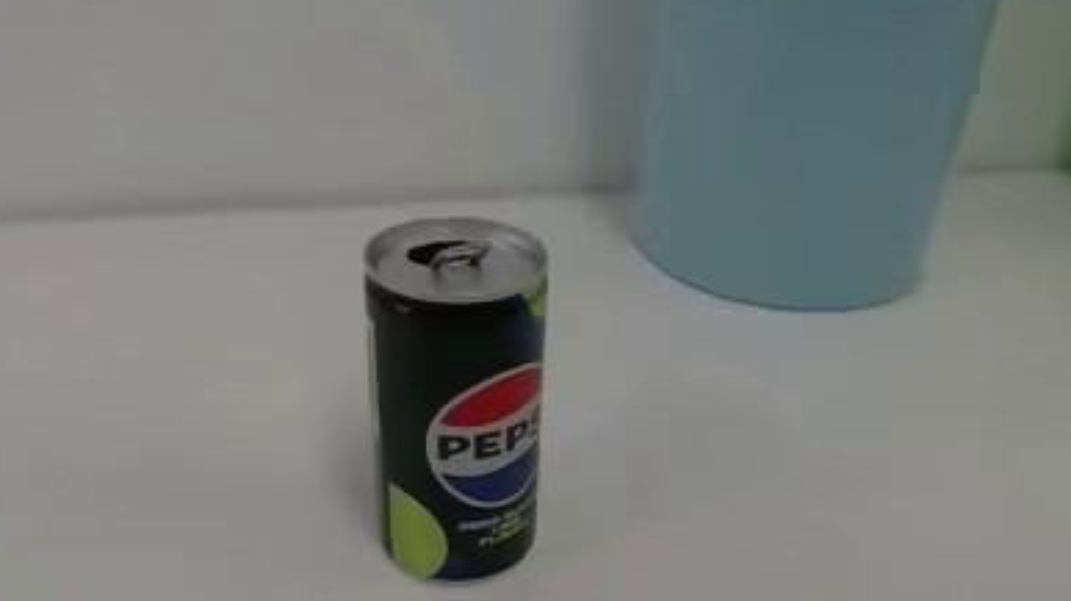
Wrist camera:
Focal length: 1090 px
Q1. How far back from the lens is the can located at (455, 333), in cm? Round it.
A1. 29 centimeters

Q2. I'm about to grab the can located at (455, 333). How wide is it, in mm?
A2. 50 millimeters

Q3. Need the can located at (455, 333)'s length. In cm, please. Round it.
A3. 11 centimeters

